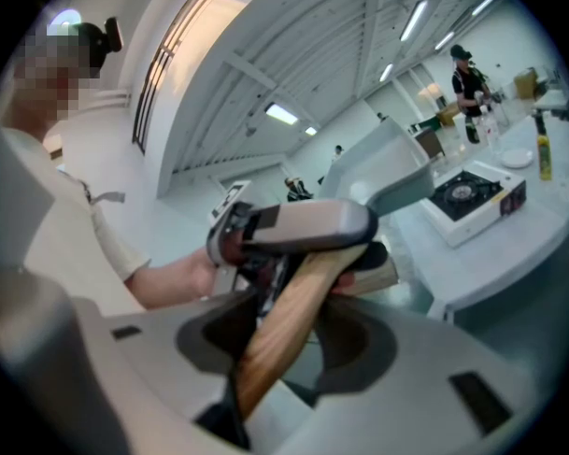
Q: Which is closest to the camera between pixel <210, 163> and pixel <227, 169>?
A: Pixel <210, 163>
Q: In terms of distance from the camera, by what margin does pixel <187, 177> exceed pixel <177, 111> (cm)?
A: 125 cm
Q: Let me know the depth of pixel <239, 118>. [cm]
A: 189 cm
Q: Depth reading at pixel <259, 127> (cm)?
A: 258 cm
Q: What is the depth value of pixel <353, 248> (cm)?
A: 10 cm
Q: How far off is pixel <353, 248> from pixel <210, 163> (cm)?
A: 319 cm
